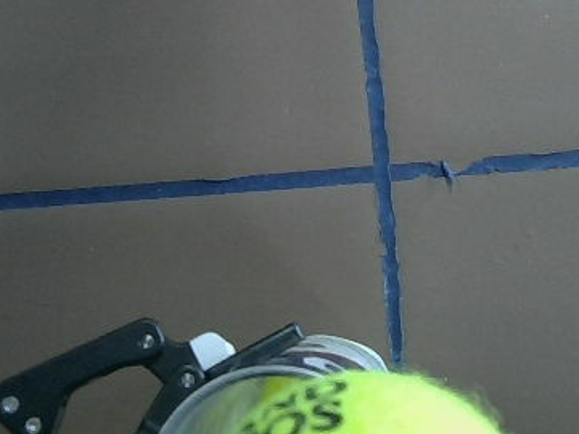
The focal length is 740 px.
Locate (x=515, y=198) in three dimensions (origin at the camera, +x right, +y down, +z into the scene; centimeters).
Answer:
(13.0, -1.1, 42.8)

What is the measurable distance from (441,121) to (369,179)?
0.055m

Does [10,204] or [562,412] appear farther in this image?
[10,204]

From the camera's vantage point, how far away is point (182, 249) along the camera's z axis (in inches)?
17.67

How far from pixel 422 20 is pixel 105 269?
0.243 metres

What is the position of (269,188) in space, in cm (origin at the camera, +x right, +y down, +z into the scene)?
(-1.2, -1.7, 44.5)

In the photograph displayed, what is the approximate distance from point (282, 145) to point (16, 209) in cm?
16.9

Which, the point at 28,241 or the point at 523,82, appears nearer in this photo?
the point at 523,82

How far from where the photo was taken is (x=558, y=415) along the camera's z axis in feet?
1.378

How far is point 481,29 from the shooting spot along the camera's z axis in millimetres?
435

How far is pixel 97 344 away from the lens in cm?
25.8

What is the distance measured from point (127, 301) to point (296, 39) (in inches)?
7.40

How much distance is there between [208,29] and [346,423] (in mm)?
352

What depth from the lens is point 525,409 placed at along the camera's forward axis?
1.385 ft

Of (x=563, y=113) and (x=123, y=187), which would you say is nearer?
(x=563, y=113)

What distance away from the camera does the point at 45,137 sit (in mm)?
462

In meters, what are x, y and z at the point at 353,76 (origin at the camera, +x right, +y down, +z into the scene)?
(0.038, -0.085, 0.442)

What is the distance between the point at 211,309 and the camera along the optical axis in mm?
445

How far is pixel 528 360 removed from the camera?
16.66 inches

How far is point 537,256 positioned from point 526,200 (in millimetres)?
32

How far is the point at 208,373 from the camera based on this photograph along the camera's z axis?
261 millimetres
